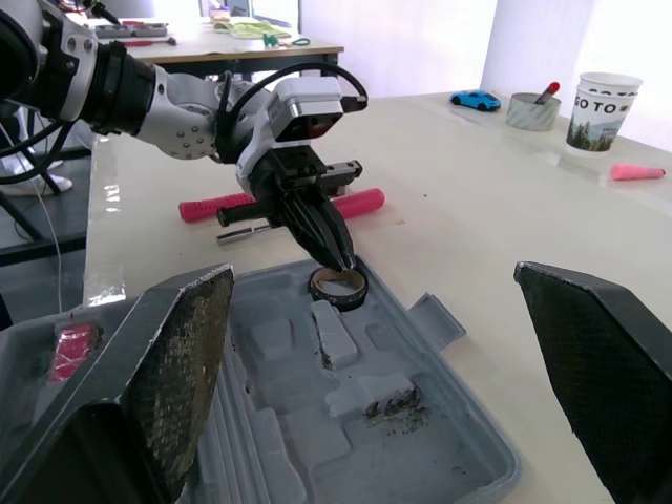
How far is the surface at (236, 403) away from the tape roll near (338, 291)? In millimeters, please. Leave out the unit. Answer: 110
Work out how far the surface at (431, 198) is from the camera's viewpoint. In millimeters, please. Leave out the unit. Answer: 459
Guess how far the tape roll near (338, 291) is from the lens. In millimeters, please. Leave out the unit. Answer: 298
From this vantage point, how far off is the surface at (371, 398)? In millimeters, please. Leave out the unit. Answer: 228
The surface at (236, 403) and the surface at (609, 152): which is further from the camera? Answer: surface at (609, 152)
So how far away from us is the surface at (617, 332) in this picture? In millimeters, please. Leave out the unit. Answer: 65
